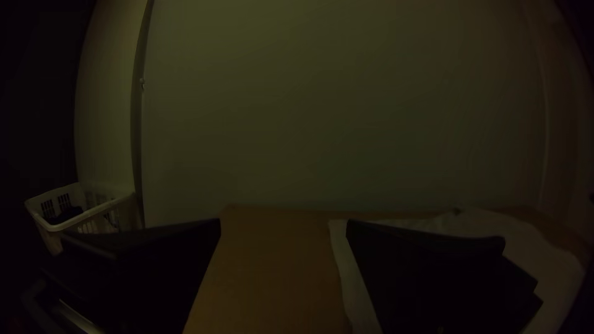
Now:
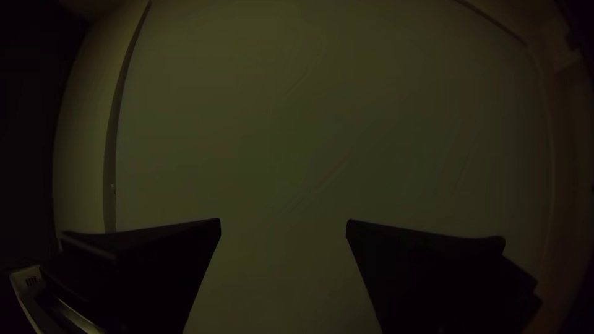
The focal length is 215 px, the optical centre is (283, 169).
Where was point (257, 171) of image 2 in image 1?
[269, 26]
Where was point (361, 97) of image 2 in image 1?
out of view
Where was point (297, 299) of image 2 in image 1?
[304, 131]
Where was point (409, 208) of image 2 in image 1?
[394, 58]
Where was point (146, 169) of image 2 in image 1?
[176, 42]
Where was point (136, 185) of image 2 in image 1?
[165, 58]
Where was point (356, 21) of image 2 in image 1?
out of view
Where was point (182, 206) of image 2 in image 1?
[207, 60]
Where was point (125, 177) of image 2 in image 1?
[155, 55]
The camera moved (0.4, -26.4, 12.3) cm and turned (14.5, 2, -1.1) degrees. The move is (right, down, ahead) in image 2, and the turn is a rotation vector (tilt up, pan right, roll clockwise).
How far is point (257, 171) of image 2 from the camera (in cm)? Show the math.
Match in image 1: (269, 26)
Lens distortion: too large to triangulate
Estimated depth ≈ 45.6 cm
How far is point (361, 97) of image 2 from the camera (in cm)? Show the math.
Match in image 1: out of view, so can't triangulate
Estimated depth ≈ 44.7 cm
